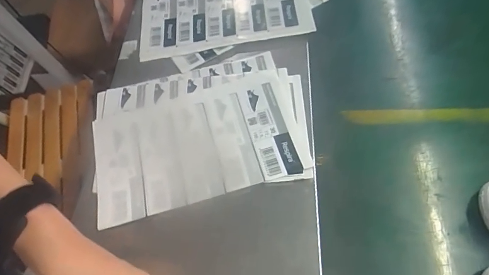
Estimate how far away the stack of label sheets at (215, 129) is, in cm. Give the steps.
Edge pixels: (95, 162), (305, 112)
True span ≈ 25.4 cm
Apparent span = √((305 − 95)² + (162 − 112)²) = 216 px
Focal length ≈ 350 px
Distance = focal length × true span ÷ apparent span = 350 × 25.4 ÷ 216 = 41.2 cm
